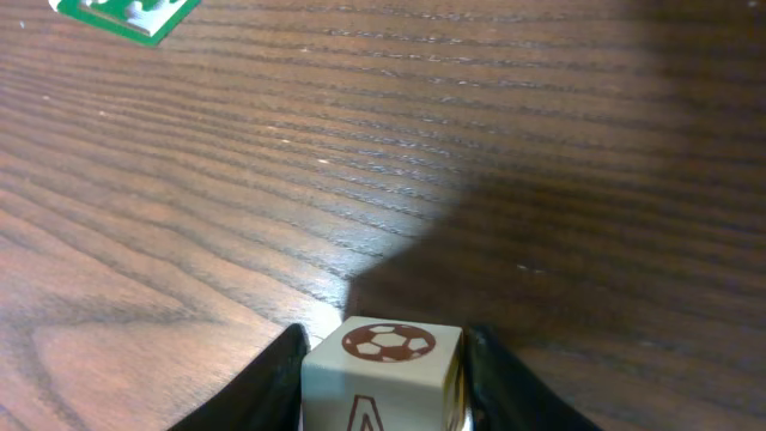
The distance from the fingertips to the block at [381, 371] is 1.9 cm.
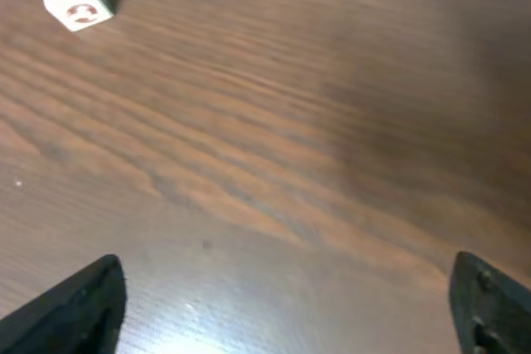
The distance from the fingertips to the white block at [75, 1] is 24.2 cm.
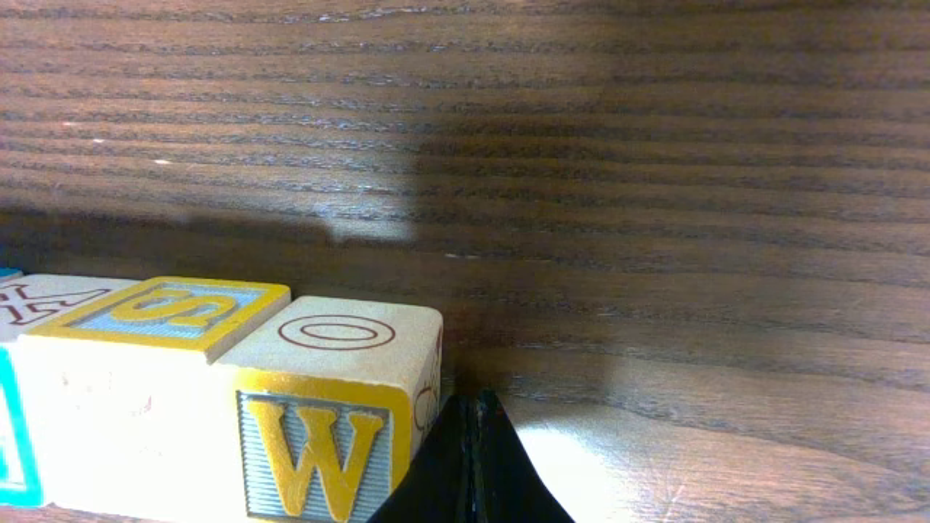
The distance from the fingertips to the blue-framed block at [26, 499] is 7.5 cm.
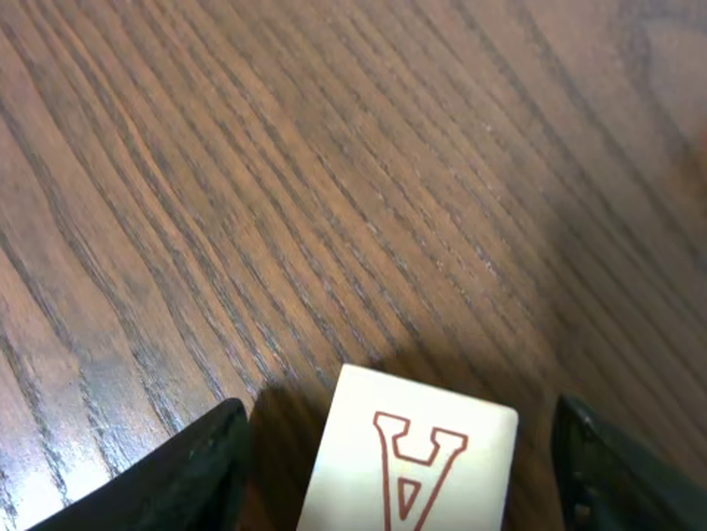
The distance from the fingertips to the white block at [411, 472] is 2.2 cm.
